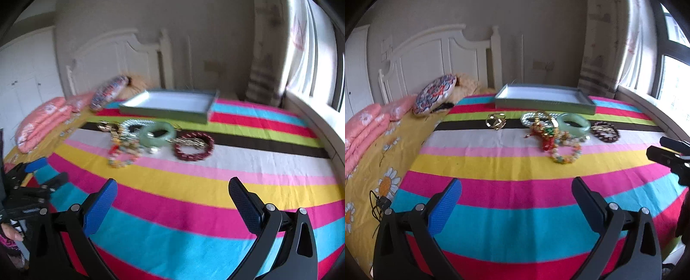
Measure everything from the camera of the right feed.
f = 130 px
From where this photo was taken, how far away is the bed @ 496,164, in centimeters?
20.2 cm
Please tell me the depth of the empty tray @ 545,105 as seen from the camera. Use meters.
0.339 m
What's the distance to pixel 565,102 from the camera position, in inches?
12.8 in
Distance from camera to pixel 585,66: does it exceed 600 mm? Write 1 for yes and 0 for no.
1
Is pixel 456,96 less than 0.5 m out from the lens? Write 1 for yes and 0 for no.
0
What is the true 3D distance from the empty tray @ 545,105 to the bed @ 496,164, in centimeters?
21.7 cm
